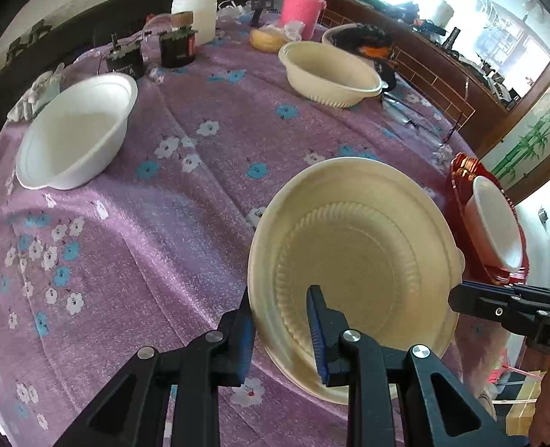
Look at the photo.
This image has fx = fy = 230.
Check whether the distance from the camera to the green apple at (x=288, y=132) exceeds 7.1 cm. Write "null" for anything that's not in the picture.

null

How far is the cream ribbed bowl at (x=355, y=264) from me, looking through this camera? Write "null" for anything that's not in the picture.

Close to 14.9 cm.

